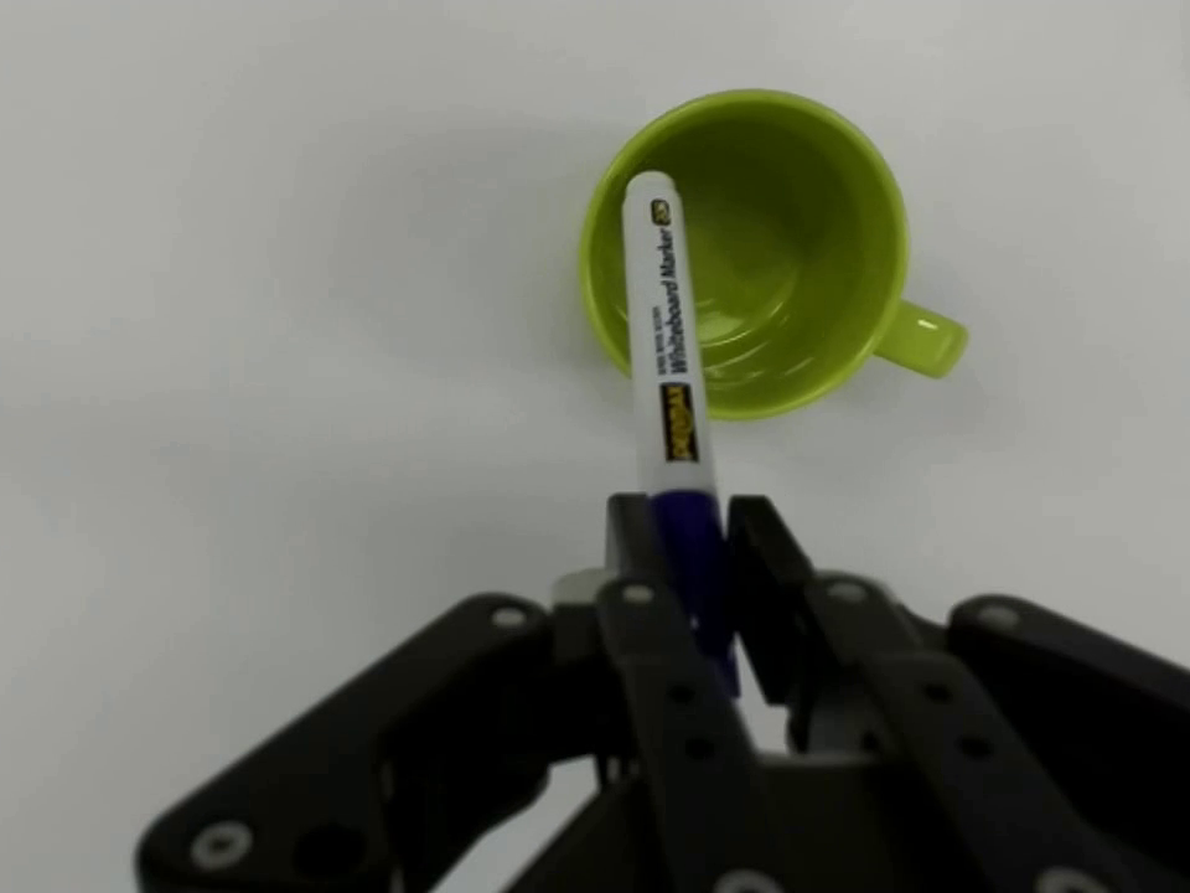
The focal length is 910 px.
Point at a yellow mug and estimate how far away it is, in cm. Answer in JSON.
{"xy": [800, 236], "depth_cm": 29.7}
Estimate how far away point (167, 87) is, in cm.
32.2
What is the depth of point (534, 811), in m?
0.39
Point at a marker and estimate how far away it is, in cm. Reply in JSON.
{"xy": [668, 335], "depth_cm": 18.8}
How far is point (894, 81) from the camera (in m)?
0.31
